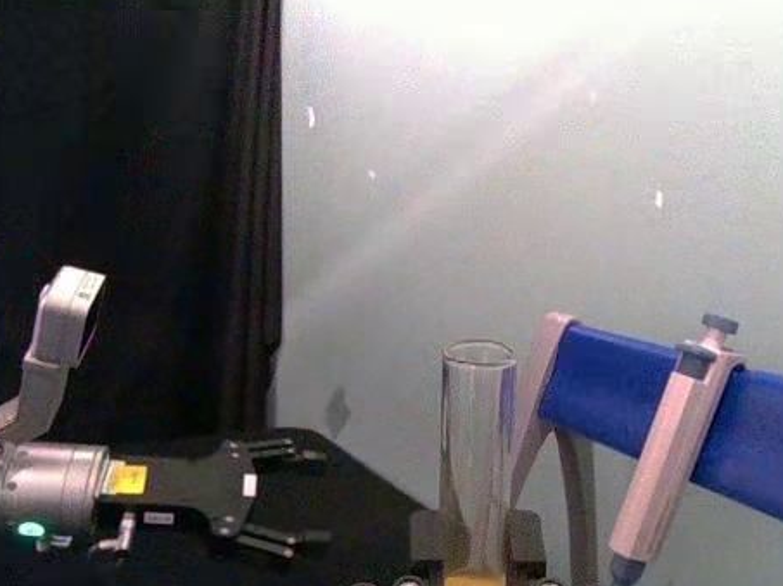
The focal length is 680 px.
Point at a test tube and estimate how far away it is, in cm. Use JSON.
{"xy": [479, 367], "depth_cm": 13.8}
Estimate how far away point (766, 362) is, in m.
0.461
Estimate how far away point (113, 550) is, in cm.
41.2
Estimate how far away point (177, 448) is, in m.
0.891
